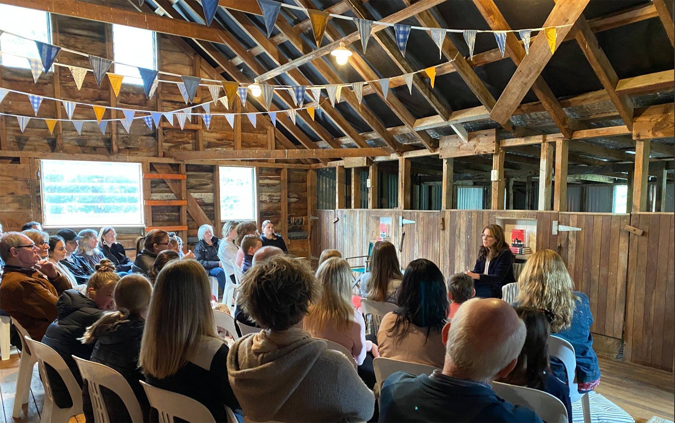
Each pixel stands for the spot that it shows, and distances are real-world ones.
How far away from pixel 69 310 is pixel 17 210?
545cm

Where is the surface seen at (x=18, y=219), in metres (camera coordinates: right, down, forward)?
(-5.18, 0.13, 5.98)

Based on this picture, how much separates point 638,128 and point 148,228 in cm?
738

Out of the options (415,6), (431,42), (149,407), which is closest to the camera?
(149,407)

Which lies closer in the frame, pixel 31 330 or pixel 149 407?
pixel 149 407

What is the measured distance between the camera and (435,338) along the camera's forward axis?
1.84 m

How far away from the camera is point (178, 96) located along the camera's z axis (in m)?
7.24

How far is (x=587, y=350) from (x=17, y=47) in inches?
329

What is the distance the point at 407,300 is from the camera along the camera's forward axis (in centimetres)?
197

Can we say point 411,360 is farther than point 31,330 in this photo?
No

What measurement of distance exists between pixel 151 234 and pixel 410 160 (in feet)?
15.6

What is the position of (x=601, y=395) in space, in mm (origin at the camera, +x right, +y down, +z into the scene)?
(2169, 1506, 3021)

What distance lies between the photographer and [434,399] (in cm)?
110

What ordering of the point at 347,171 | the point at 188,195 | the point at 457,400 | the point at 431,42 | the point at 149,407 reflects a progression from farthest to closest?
the point at 347,171 → the point at 188,195 → the point at 431,42 → the point at 149,407 → the point at 457,400

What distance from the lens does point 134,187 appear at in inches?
273

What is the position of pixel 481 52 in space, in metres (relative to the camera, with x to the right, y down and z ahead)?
(1.61, -1.78, 4.14)

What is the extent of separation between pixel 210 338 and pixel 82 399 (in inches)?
41.8

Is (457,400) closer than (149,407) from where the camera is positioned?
Yes

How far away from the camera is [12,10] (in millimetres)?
5730

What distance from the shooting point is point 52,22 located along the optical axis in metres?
6.06

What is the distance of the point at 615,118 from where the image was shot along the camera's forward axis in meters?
4.09

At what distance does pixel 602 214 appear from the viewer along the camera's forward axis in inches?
155

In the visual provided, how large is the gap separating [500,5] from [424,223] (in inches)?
129
